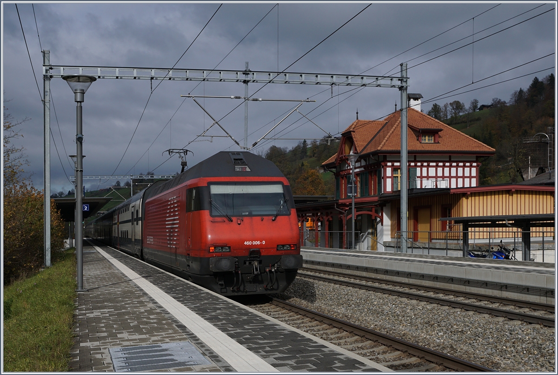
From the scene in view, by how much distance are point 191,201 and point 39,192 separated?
21.3m

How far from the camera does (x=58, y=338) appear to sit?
6.79 metres

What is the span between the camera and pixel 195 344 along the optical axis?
6633 mm

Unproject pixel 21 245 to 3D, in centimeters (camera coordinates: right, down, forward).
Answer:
(-1136, 255, 2308)

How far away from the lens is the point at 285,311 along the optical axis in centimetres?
1139

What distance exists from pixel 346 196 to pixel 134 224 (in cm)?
2278

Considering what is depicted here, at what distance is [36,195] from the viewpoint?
2884 cm

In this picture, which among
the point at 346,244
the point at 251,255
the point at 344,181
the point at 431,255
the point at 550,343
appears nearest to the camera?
the point at 550,343

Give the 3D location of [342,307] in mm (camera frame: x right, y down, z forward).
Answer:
(1554, 2965, 12914)

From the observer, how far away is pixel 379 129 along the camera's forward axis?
42.7 meters

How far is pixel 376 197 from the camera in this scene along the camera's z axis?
3338cm

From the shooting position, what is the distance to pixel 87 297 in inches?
442

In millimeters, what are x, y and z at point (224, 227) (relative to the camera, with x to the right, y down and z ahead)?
(-1229, 902, 11883)

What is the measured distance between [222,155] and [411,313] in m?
5.87

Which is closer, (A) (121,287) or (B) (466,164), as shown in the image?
(A) (121,287)

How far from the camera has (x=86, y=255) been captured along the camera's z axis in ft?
97.8

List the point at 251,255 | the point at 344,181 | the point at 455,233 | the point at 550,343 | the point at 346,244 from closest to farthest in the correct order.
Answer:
the point at 550,343 < the point at 251,255 < the point at 455,233 < the point at 346,244 < the point at 344,181

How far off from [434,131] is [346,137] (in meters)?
7.08

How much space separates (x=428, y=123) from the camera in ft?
134

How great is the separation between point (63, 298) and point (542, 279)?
10594mm

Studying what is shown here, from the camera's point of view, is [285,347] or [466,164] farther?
[466,164]

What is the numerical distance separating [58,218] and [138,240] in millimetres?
13678

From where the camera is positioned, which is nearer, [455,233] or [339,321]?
[339,321]
